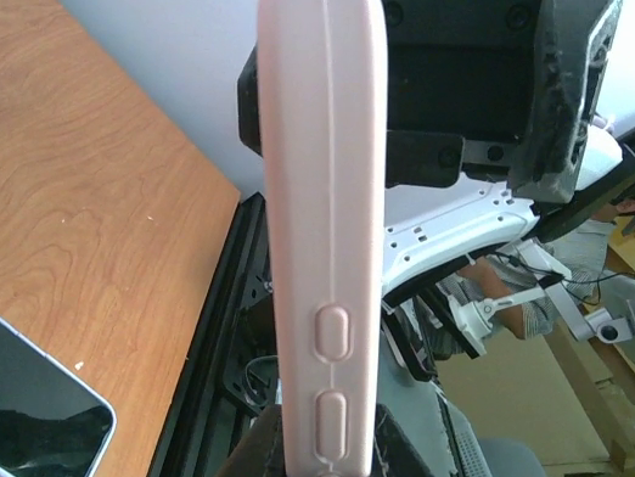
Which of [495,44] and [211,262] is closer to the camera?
[495,44]

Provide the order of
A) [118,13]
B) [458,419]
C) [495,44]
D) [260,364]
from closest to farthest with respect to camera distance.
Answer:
[495,44], [260,364], [118,13], [458,419]

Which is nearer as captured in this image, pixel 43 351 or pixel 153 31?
pixel 43 351

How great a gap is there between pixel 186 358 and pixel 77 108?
29.1 centimetres

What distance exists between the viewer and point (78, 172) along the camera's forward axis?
447 millimetres

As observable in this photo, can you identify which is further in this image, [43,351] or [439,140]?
[43,351]

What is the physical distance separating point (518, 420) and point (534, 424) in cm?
11.0

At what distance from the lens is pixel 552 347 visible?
3.798m

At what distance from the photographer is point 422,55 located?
0.541 feet

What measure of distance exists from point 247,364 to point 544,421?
360.9 cm

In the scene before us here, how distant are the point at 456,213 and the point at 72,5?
568 millimetres

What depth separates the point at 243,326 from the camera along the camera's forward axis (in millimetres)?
497

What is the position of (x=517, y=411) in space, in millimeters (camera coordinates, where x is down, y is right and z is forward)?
(1289, 1488, 3465)

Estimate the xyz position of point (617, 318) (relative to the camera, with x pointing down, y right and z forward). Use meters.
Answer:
(0.132, 0.496, 0.776)

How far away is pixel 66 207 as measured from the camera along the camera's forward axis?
1.336 ft

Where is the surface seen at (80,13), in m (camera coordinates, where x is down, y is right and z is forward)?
(-0.300, -0.317, 0.644)

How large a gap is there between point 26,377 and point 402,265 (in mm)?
319

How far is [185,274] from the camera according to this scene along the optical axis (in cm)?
49.7

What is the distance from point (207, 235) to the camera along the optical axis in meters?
0.578

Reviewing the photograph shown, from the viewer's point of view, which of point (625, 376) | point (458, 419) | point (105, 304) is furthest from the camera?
point (625, 376)

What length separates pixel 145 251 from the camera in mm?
463

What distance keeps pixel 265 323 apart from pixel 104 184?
0.697ft

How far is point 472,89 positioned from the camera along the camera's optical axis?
0.547ft
